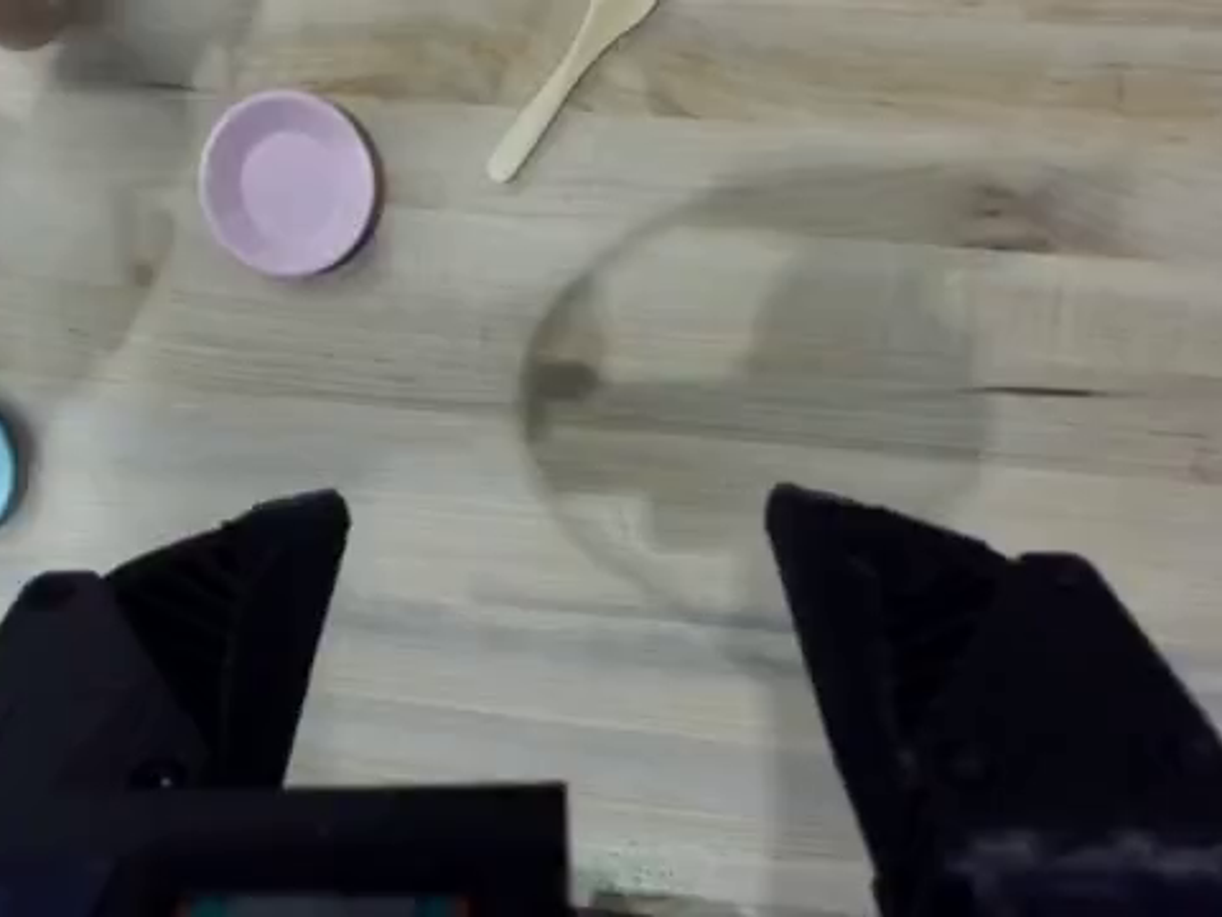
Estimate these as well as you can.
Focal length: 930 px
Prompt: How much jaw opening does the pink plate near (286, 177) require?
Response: ~8.0 centimetres.

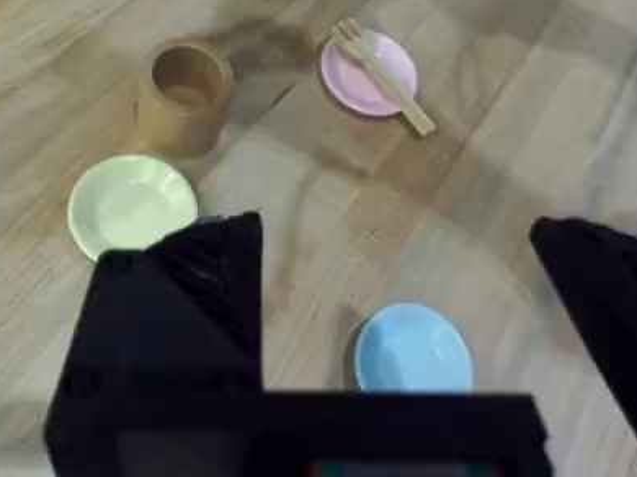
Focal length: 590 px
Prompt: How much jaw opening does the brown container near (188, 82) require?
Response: ~5.4 centimetres.

